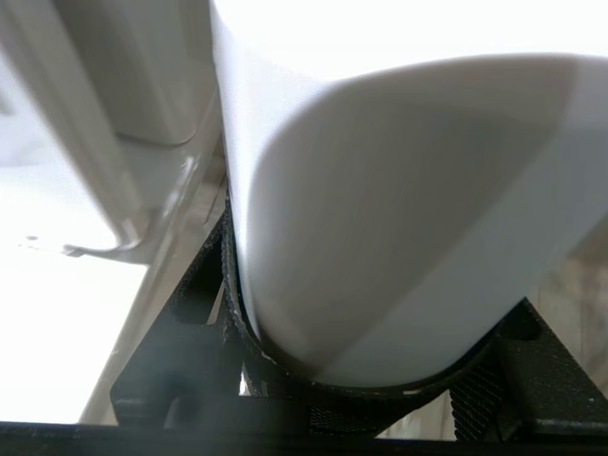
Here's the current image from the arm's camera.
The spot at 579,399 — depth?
0.068 m.

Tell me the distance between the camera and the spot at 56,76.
0.168 m.

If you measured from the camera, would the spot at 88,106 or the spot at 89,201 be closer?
The spot at 88,106.

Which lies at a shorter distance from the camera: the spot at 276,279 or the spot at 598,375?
The spot at 276,279.

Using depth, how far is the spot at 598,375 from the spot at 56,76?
0.881 m.

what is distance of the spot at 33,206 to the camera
0.245 m.

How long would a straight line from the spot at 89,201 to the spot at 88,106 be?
0.062 m.

